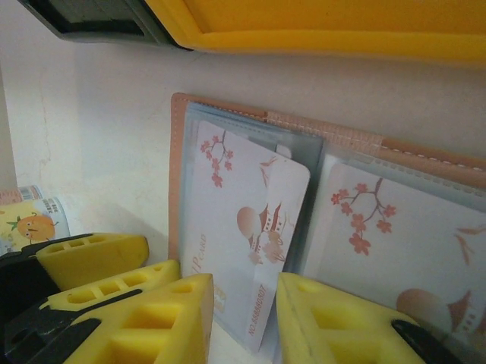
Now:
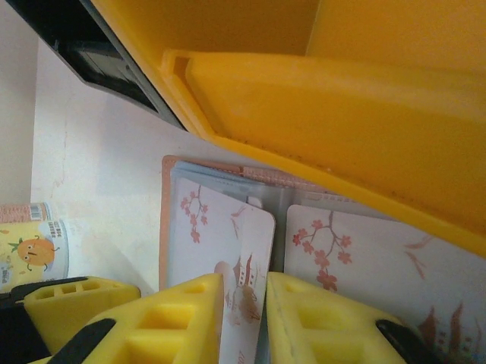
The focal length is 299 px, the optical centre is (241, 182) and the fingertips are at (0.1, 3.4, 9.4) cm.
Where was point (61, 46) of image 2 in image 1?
[31, 1]
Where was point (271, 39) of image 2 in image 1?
out of view
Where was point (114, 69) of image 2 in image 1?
[93, 8]
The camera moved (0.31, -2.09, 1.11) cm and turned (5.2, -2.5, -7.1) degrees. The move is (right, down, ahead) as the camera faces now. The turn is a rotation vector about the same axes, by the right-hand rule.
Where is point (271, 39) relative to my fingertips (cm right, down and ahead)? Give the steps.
Match in image 1: out of view, so can't triangulate
Depth ≈ 8.2 cm
Right of the camera = (x - centre x) · depth / focal length = (271 - 241) · 8.2 / 299 = 0.8 cm
Down from the camera = (y - centre y) · depth / focal length = (39 - 182) · 8.2 / 299 = -3.9 cm
Offset = (right, down, depth) - fingertips = (0.8, -3.9, 8.2) - (0.1, 3.4, 9.4) = (0.7, -7.3, -1.2) cm
Between the fingers? no
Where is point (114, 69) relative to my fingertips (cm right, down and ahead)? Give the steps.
Match in image 1: (93, 8)
Lens distortion: small
Corrected for the turn = (93, 8) rotated by (-5.2, 2.5, 7.1) degrees = (135, 31)
Parallax in y = 31 - 69 = -38 px
Pixels from centre = 31 - 182 = -151 px
Depth = (focal length · move down - pixels from centre · move ahead) / parallax = (299 · (-2.09) - (-151) · 1.11) / (-38) = (-624.91 - (-167.61)) / (-38) = -457.3 / (-38) = 12.0 cm
Right of the camera = (x - centre x) · depth / focal length = (114 - 241) · 12.0 / 299 = -5.1 cm
Down from the camera = (y - centre y) · depth / focal length = (69 - 182) · 12.0 / 299 = -4.5 cm
Offset = (right, down, depth) - fingertips = (-5.1, -4.5, 12.0) - (0.1, 3.4, 9.4) = (-5.2, -7.9, 2.6) cm
Between the fingers? no
